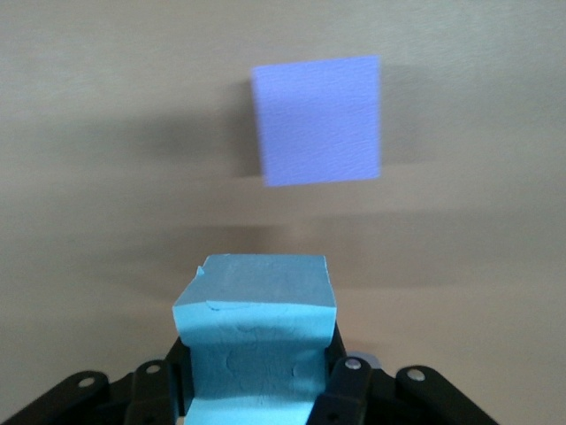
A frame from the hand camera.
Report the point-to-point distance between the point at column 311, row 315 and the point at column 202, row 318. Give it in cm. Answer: 4.3
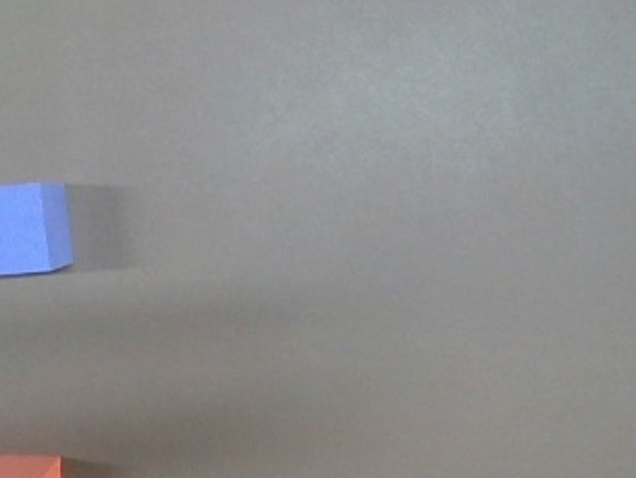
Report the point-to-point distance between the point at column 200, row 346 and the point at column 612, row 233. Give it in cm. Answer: 32.1
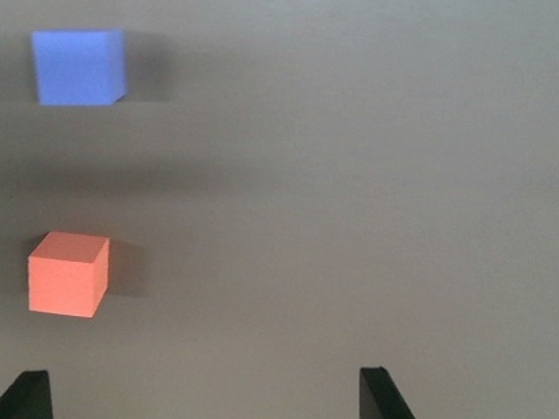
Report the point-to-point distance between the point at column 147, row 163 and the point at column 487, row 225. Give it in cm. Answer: 34.8
